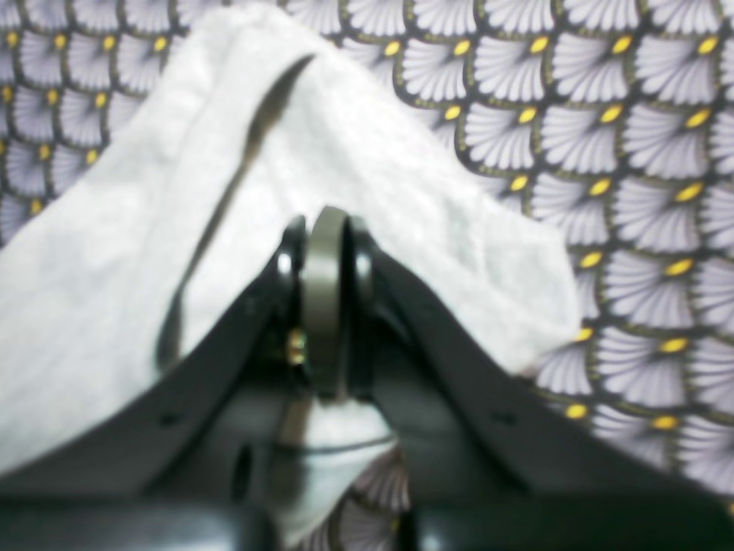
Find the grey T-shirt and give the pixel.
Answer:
(79, 260)

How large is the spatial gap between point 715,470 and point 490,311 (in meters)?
0.087

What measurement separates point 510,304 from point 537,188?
0.145ft

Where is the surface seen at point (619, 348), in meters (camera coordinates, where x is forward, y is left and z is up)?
(0.147, -0.085, -0.025)

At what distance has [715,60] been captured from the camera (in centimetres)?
14.6

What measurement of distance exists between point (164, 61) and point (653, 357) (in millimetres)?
232

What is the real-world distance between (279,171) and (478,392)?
0.123 m

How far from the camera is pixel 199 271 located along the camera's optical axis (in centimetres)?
15.9

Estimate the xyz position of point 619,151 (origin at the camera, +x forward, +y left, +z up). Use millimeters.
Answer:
(150, -87, 43)

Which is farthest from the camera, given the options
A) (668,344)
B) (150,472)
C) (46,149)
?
(46,149)

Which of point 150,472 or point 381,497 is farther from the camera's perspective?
point 381,497

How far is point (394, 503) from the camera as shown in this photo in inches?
6.13

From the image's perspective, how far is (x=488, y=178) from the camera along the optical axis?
158 millimetres

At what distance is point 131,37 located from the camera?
0.192 meters

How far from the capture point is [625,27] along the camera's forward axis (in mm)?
152

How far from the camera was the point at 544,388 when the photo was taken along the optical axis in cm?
14.9

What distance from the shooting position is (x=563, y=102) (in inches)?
6.10

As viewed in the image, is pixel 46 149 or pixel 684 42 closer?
pixel 684 42
